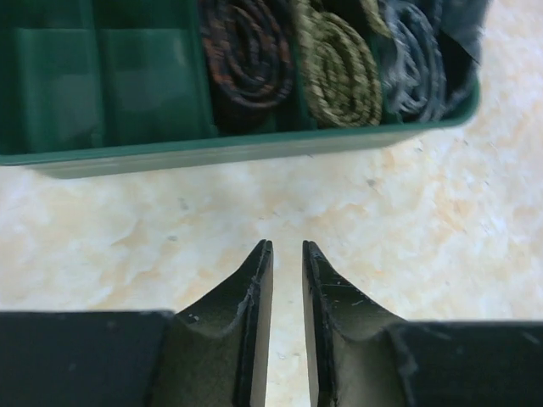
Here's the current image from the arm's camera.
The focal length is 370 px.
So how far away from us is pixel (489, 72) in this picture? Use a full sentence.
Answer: In camera coordinates, pixel (489, 72) has a depth of 356 millimeters.
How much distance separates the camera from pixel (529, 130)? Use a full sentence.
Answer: From where the picture was taken, pixel (529, 130) is about 358 millimeters away.
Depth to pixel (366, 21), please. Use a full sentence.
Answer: Measured from the camera, pixel (366, 21) is 240 millimeters away.
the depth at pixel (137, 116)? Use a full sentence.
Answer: From the lens, pixel (137, 116) is about 270 millimeters away.
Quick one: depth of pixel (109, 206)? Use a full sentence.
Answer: Pixel (109, 206) sits 259 millimeters from the camera.
